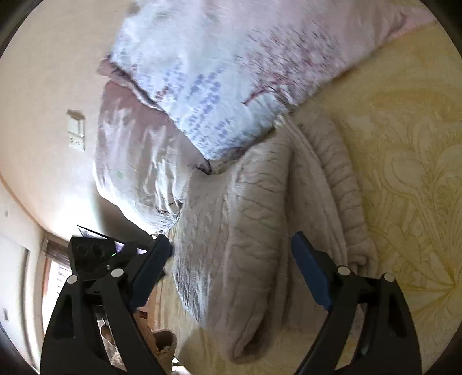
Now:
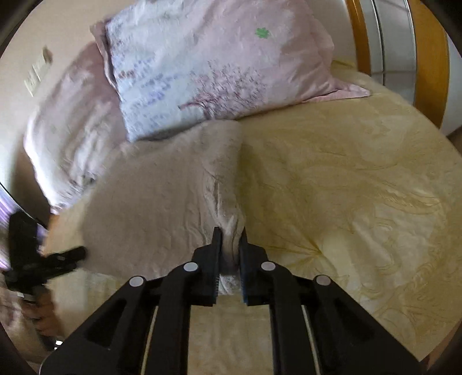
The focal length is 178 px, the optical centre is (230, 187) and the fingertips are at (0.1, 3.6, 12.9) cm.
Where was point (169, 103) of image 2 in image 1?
[229, 102]
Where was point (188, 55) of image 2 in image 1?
[218, 38]
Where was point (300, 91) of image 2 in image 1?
[376, 32]
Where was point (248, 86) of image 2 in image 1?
[316, 45]
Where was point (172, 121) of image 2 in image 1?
[243, 121]
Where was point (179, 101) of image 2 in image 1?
[240, 96]
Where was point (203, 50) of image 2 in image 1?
[232, 25]
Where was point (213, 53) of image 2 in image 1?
[246, 22]
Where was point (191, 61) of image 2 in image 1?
[226, 43]
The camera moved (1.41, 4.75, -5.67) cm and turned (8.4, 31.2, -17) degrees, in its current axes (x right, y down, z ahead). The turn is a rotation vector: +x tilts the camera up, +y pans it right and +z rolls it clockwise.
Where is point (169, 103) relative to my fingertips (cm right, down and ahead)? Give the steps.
Same point in image 1: (229, 102)
Lens distortion: too large to triangulate
Depth by eye ≈ 25.3 cm
Right of the camera ≈ -9.9 cm
Down from the camera ≈ -13.7 cm
Offset = (right, down, depth) - fingertips = (-9.9, -13.7, 25.3) - (0.1, 3.6, 12.9) = (-10.0, -17.3, 12.4) cm
Would closing now pinch that exact spot? no
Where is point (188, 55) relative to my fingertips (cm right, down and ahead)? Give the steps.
Same point in image 1: (218, 38)
Lens distortion: too large to triangulate
Depth by eye ≈ 21.0 cm
Right of the camera ≈ -6.4 cm
Down from the camera ≈ -20.1 cm
Offset = (right, down, depth) - fingertips = (-6.4, -20.1, 21.0) - (0.1, 3.6, 12.9) = (-6.5, -23.7, 8.1) cm
Would closing now pinch that exact spot? no
